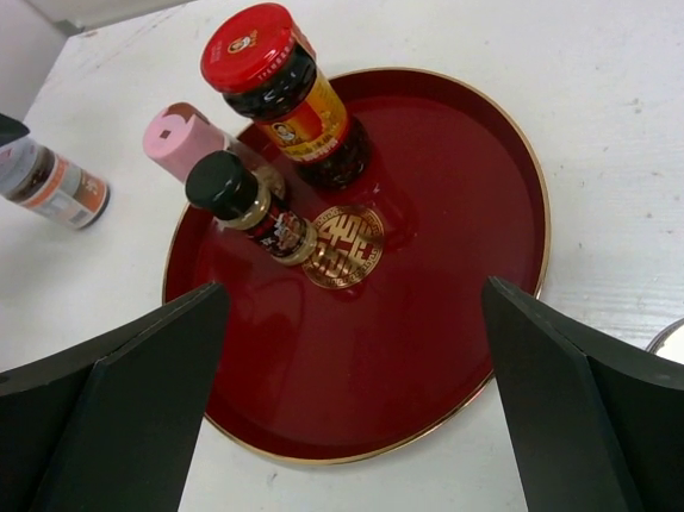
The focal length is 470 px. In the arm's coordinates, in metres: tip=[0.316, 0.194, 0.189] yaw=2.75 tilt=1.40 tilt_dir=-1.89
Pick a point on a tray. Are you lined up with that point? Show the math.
Tray: at (462, 238)
Going straight down, the gripper lands at: (467, 384)
Error right in the image ≈ 0.007 m
Error up in the image ≈ 0.097 m
Image right, in the arm's axes = (cos(yaw), sin(yaw)) = (cos(2.75), sin(2.75)) = (-0.924, 0.382)
Image up, in the arm's axes = (-sin(yaw), cos(yaw)) = (-0.382, -0.924)
Move = error right · image right + error up · image up = 0.007 · (-0.924, 0.382) + 0.097 · (-0.382, -0.924) = (-0.044, -0.087) m
New position = tip + move = (0.316, 0.194) + (-0.044, -0.087) = (0.272, 0.107) m
Length of the move = √((-0.044)² + (-0.087)²) = 0.097 m
Lined up (within 0.02 m)? 0.097 ≥ 0.02, so no
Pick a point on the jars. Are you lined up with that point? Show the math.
Jars: at (298, 119)
Going straight down, the gripper lands at: (467, 384)
Error right in the image ≈ -0.073 m
Error up in the image ≈ 0.158 m
Image right, in the arm's axes = (cos(yaw), sin(yaw)) = (cos(2.75), sin(2.75)) = (-0.924, 0.382)
Image up, in the arm's axes = (-sin(yaw), cos(yaw)) = (-0.382, -0.924)
Move = error right · image right + error up · image up = -0.073 · (-0.924, 0.382) + 0.158 · (-0.382, -0.924) = (0.007, -0.174) m
New position = tip + move = (0.316, 0.194) + (0.007, -0.174) = (0.323, 0.020) m
Length of the move = √(0.007² + (-0.174)²) = 0.174 m
Lined up (within 0.02 m)? 0.174 ≥ 0.02, so no
